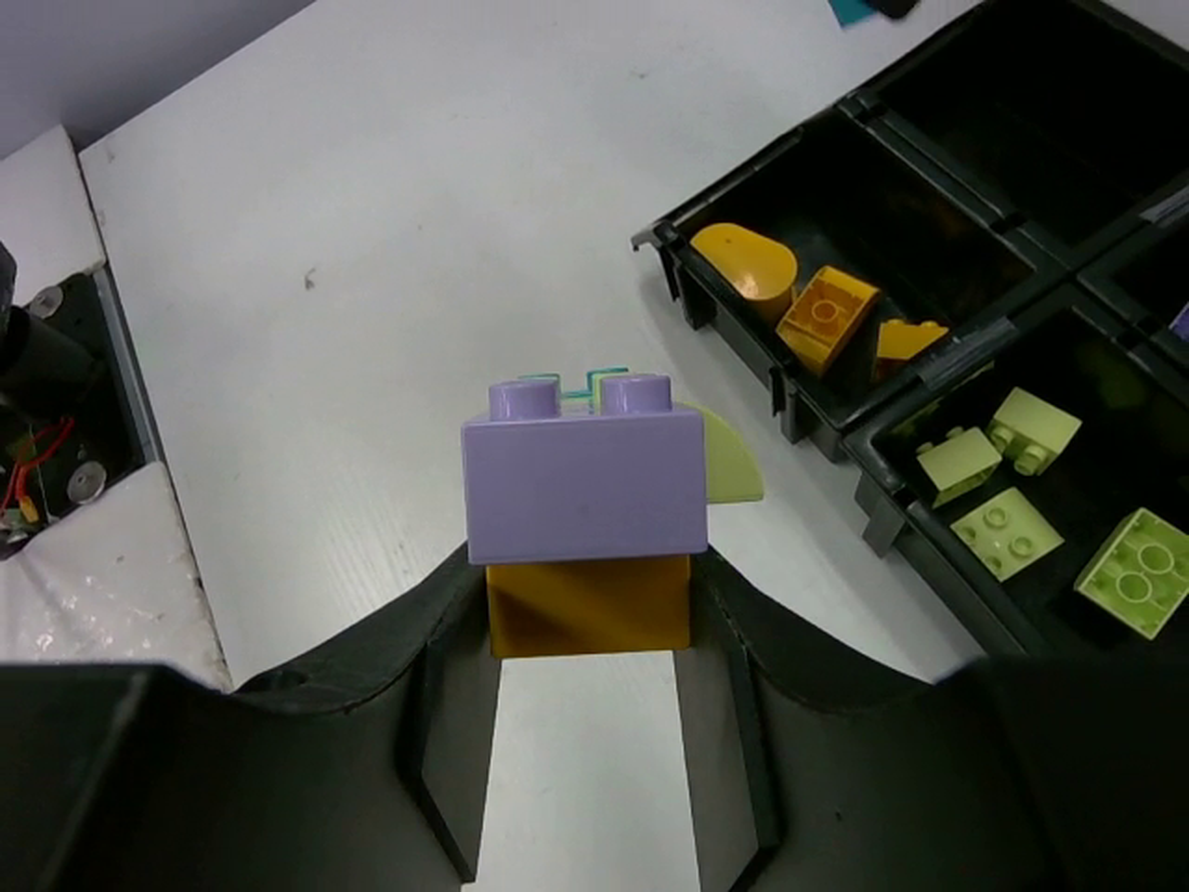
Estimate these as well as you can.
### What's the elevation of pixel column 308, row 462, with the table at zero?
0.0 centimetres.

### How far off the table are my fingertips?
23.1 centimetres.

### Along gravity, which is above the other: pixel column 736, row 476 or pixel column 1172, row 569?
Pixel column 736, row 476.

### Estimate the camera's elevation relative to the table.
37.3 centimetres.

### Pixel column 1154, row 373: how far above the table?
7.8 centimetres.

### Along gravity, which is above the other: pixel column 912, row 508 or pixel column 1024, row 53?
Pixel column 912, row 508.

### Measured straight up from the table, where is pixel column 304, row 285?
0.0 centimetres.

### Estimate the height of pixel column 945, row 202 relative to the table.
7.5 centimetres.

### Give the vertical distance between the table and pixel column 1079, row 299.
7.9 centimetres.

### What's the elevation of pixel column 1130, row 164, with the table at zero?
2.0 centimetres.

